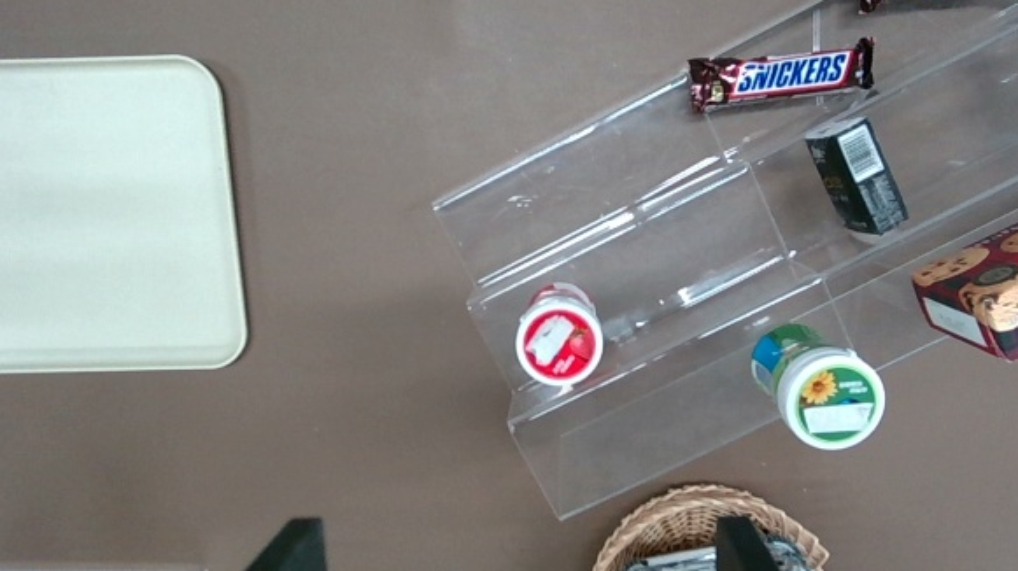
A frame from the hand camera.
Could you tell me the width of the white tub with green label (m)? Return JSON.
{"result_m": 0.049}

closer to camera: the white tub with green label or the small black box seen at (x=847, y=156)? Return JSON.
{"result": "white tub with green label"}

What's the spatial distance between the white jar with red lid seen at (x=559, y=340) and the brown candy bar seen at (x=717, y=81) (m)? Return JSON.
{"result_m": 0.232}

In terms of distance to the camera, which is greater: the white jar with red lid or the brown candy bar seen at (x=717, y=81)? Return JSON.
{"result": "brown candy bar"}

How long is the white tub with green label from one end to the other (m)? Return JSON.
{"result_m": 0.082}

